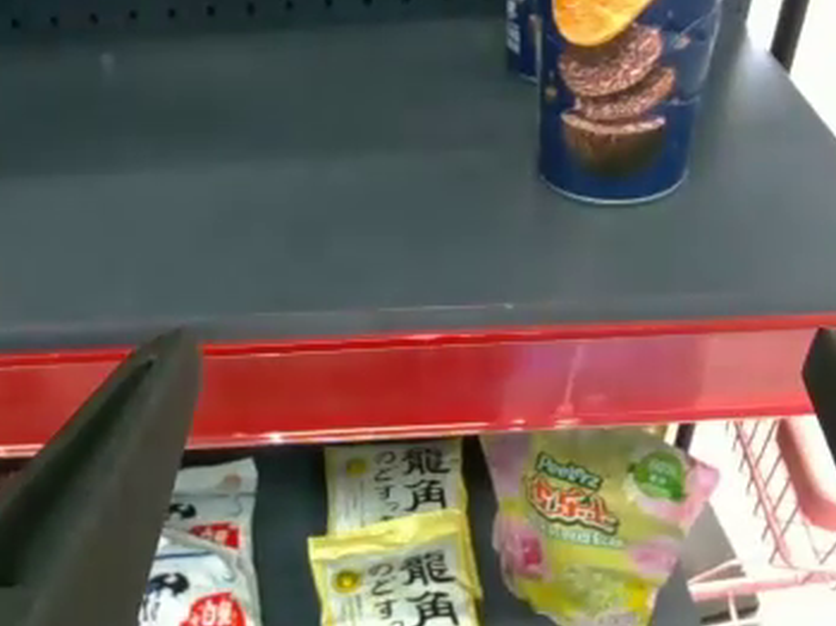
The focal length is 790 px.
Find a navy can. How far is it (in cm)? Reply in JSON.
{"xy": [629, 8], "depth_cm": 32.0}
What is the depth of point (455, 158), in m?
0.415
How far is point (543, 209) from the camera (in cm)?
38.5
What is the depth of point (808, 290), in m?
0.347
